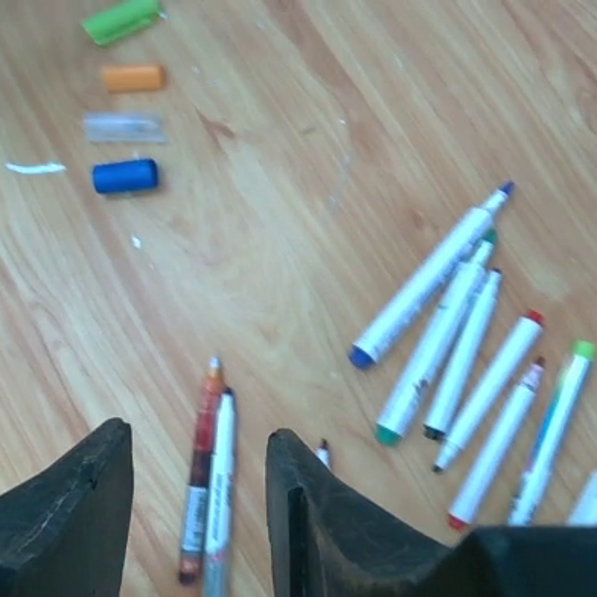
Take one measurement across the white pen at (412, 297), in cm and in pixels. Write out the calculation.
Real span: about 11.3 cm
Edges: (355, 366), (510, 182)
Apparent span = sqrt((510 - 355)^2 + (366 - 182)^2) = 241 px
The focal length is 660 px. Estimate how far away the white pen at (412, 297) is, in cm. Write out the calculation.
Distance = focal length * real span / apparent span = 660 * 11.3 / 241 = 30.9 cm
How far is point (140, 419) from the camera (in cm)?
32.8
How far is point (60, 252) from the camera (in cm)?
34.3
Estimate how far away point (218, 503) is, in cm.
30.8
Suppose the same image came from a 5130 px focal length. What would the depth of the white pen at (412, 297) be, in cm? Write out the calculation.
Distance = focal length * real span / apparent span = 5130 * 11.3 / 241 = 240.5 cm
